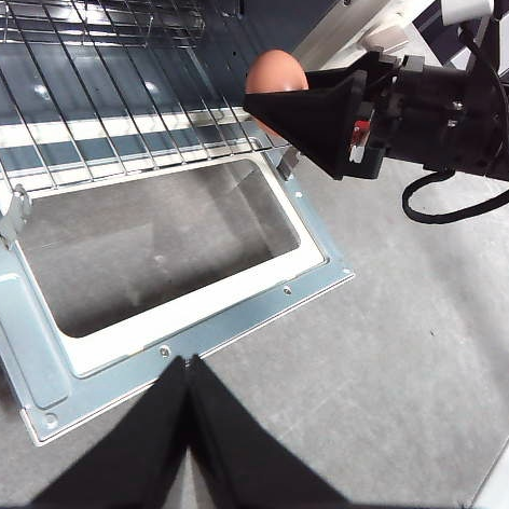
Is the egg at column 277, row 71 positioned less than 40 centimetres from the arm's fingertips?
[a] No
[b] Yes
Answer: [b]
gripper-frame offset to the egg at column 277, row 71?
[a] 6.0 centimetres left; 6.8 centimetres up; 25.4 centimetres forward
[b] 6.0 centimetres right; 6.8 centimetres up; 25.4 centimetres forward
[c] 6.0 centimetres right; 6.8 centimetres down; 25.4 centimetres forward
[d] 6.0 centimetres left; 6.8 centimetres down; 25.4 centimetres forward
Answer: [b]
